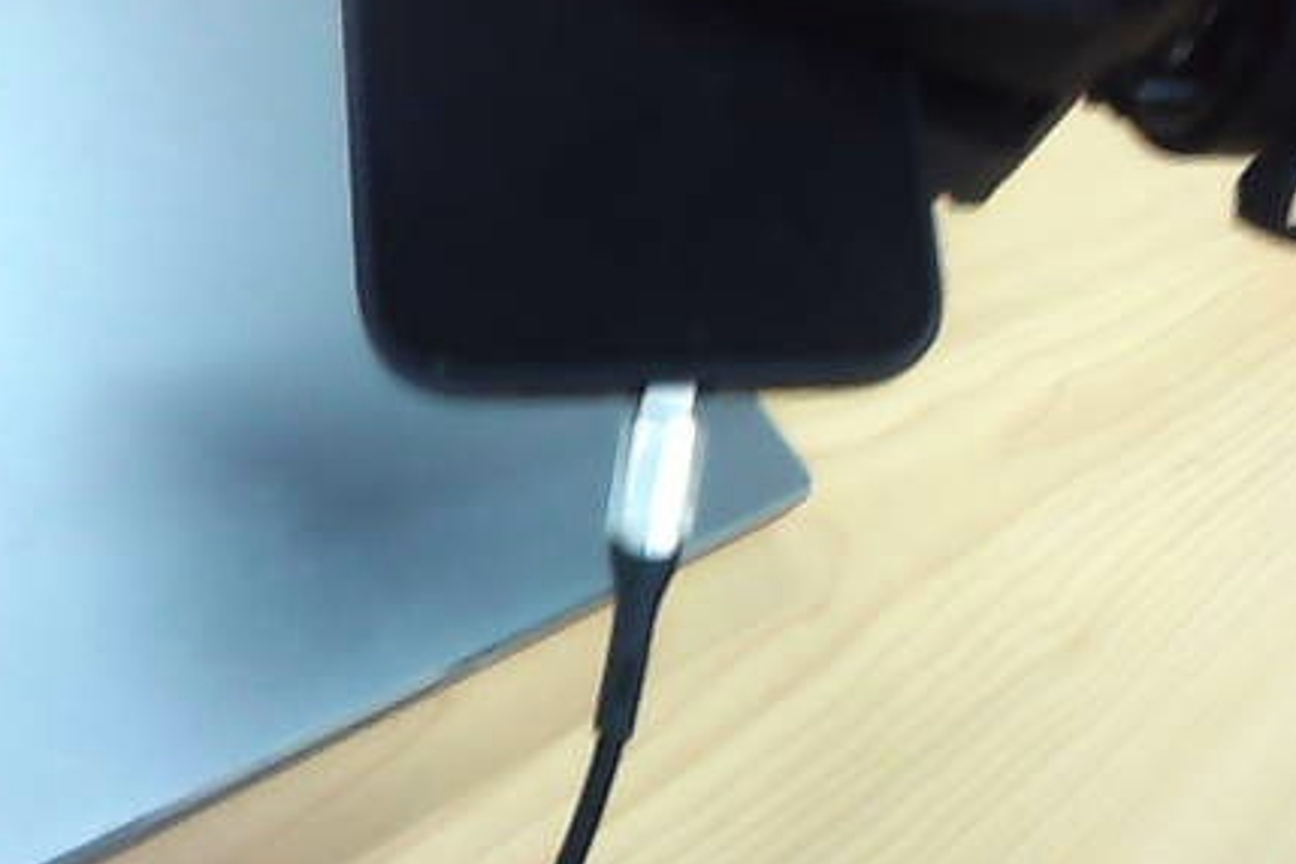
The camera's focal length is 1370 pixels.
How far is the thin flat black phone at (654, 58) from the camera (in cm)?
18.8
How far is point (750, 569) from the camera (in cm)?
31.3
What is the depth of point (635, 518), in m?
0.18
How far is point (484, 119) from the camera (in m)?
0.18
